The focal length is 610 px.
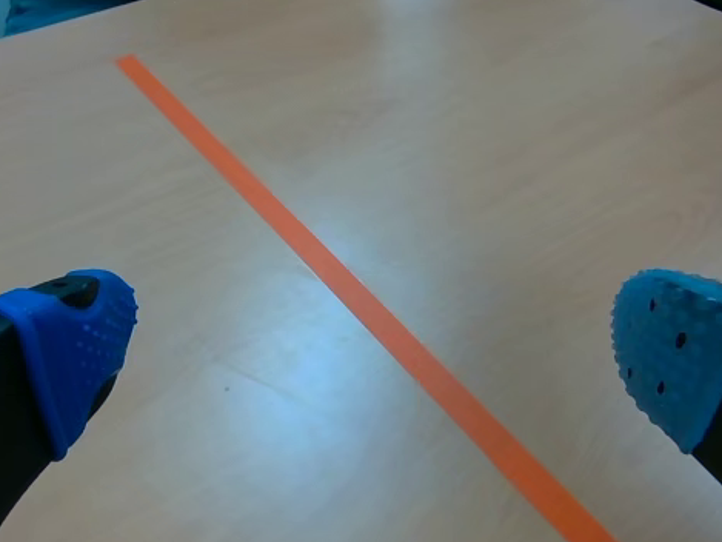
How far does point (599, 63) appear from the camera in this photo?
0.578m

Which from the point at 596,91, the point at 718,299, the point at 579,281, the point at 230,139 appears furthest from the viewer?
the point at 596,91

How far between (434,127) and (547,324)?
0.628 ft

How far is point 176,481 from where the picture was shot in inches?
11.75

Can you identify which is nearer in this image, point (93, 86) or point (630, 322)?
point (630, 322)

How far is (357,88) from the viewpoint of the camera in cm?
51.0

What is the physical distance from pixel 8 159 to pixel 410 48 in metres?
0.351

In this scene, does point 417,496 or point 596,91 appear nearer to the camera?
point 417,496

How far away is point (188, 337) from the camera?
1.145ft

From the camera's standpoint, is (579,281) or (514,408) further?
(579,281)

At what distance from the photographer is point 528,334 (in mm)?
373

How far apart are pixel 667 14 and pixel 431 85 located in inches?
12.26

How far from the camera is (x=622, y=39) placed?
2.001ft

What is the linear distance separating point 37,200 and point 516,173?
34.6 cm

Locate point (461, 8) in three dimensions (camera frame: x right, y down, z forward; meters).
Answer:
(0.100, -0.263, 0.610)

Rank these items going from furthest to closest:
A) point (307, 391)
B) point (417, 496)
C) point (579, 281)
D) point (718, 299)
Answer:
point (579, 281) → point (307, 391) → point (417, 496) → point (718, 299)

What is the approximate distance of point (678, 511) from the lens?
0.313 meters

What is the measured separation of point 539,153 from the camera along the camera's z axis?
0.482m

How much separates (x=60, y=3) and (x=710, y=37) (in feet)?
2.457

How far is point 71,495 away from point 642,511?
11.23 inches

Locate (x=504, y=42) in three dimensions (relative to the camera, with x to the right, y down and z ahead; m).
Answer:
(0.136, -0.218, 0.583)

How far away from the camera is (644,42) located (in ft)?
1.996

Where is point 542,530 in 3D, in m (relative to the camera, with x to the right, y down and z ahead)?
(0.089, 0.127, 0.301)
